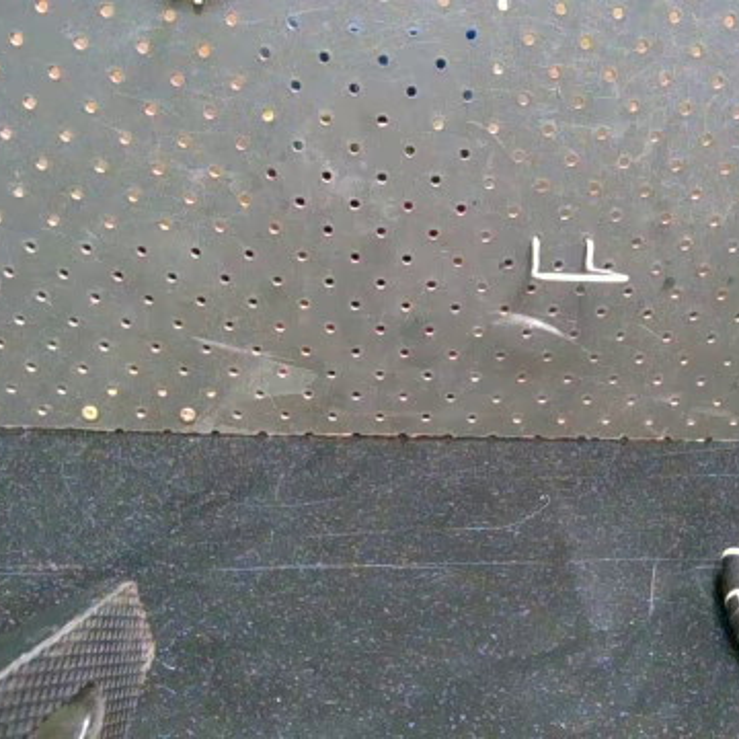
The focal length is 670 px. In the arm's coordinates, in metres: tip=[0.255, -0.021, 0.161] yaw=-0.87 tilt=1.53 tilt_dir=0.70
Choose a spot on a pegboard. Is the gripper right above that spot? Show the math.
Pegboard: at (175, 214)
Spot straight below the gripper: below the image
Offset right in the image ≈ -0.146 m
Offset up in the image ≈ 0.237 m
Image right, in the arm's axes = (cos(yaw), sin(yaw)) = (cos(-0.87), sin(-0.87)) = (0.645, -0.764)
Image up, in the arm's axes = (-sin(yaw), cos(yaw)) = (0.764, 0.645)
Move = offset right × image right + offset up × image up = -0.146 × (0.645, -0.764) + 0.237 × (0.764, 0.645) = (0.087, 0.264) m
New position = tip + move = (0.255, -0.021) + (0.087, 0.264) = (0.342, 0.243) m
Distance to move = √(0.087² + 0.264²) = 0.278 m
Lined up (within 0.02 m)? 0.278 ≥ 0.02, so no
